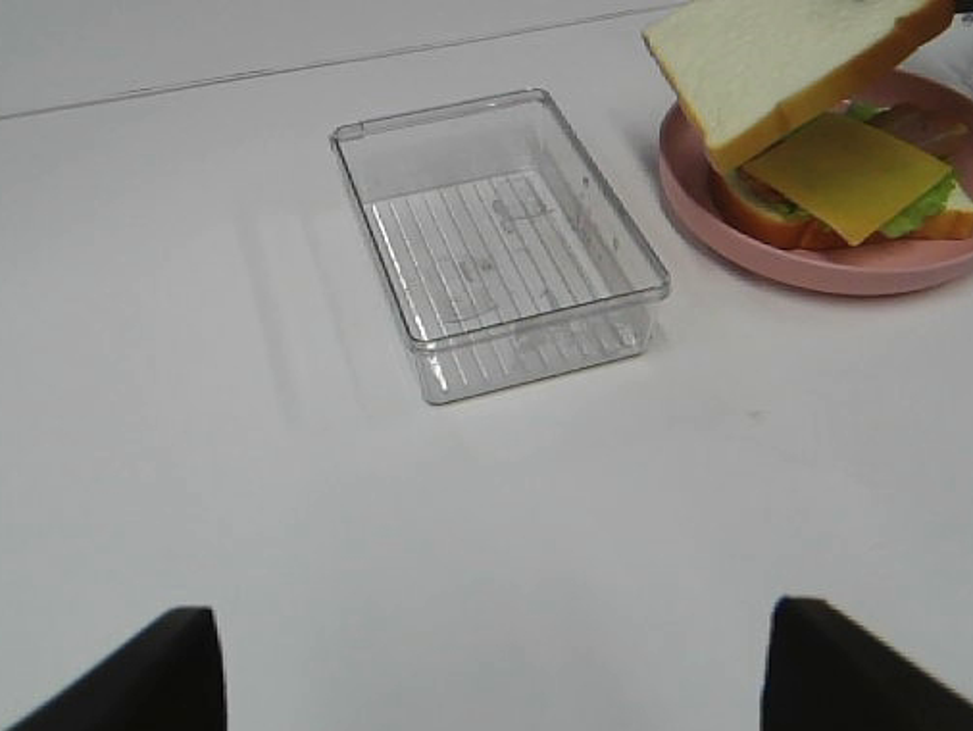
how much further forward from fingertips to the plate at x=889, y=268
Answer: 0.389 metres.
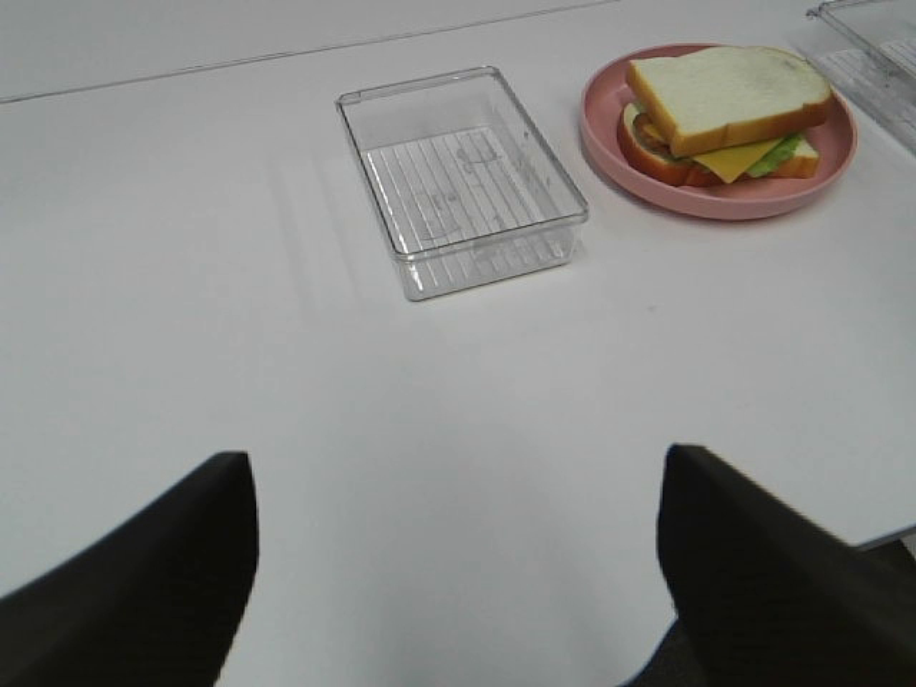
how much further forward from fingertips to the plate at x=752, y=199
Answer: 0.390 metres.
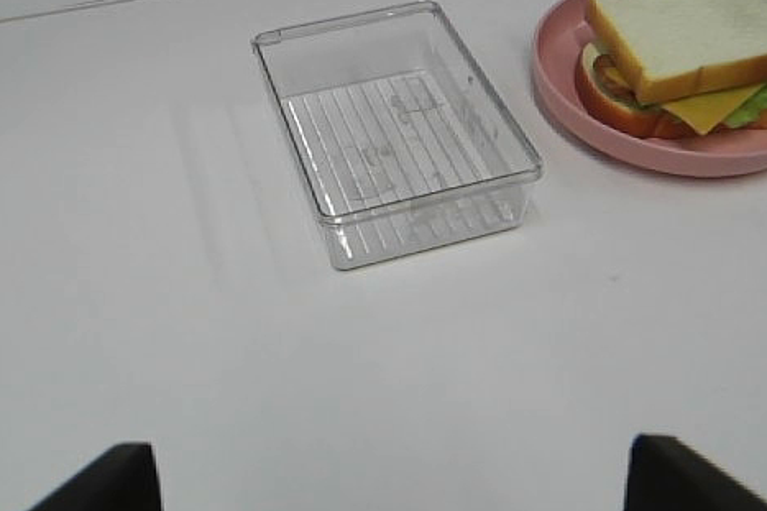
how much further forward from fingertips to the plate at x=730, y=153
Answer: 0.390 metres.
